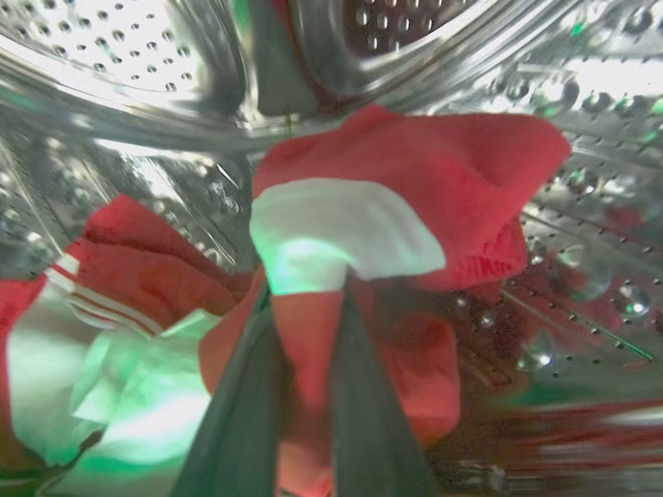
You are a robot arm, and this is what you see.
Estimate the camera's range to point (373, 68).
~0.270 m.

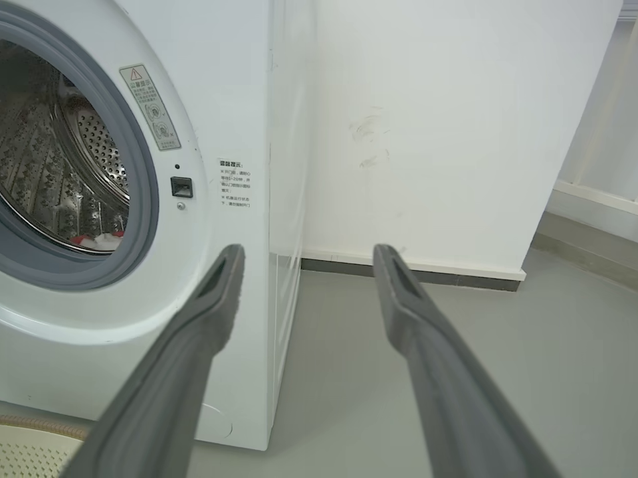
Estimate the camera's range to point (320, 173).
~0.937 m.

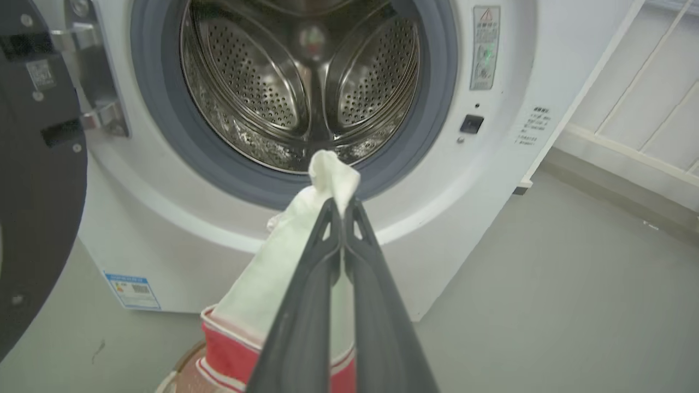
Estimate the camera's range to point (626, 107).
~1.335 m.

